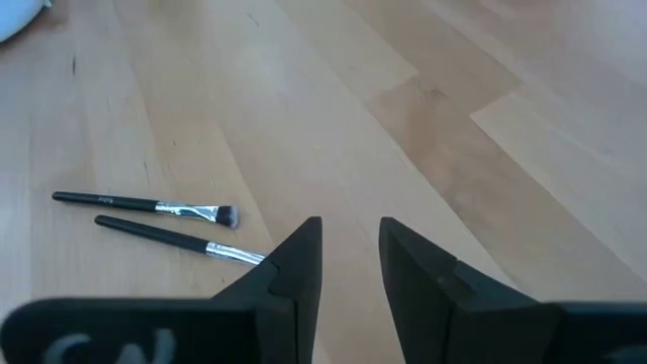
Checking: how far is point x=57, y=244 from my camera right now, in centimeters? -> Around 21 centimeters.
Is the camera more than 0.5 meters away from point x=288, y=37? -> Nope.
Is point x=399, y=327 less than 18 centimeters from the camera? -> Yep.
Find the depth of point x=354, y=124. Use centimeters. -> Around 22 centimeters.
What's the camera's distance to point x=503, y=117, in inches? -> Around 8 inches.
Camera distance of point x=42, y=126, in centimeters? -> Around 27 centimeters.
